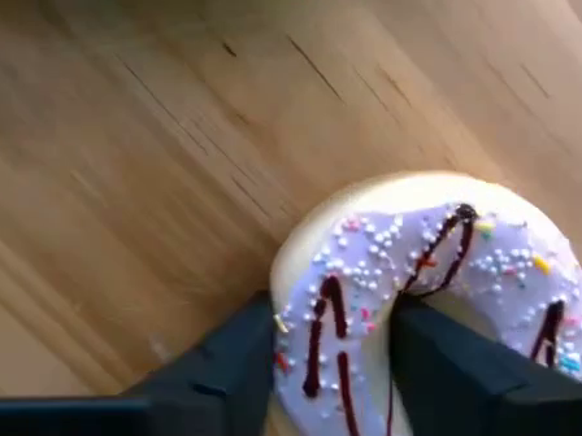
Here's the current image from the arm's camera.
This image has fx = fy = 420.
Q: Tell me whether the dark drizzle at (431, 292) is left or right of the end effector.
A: right
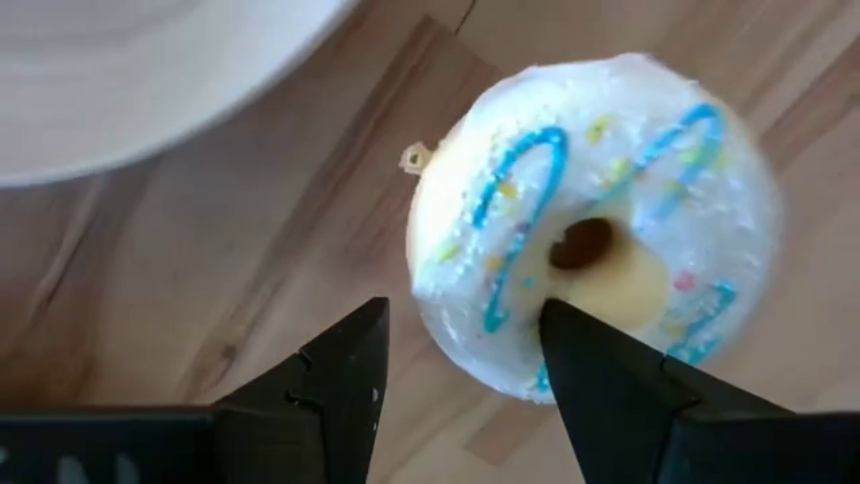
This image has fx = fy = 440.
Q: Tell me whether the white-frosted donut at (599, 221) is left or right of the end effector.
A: right
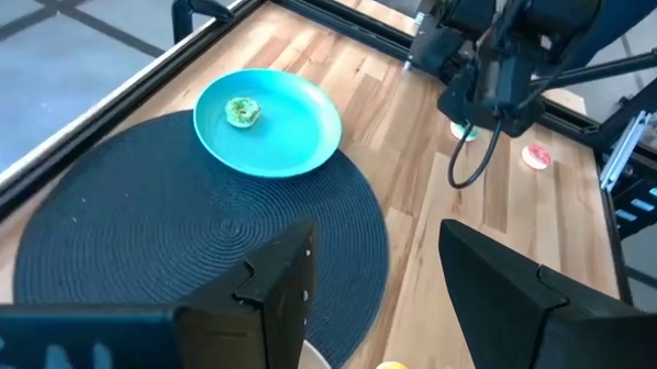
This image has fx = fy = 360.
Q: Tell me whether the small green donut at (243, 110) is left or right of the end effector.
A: left
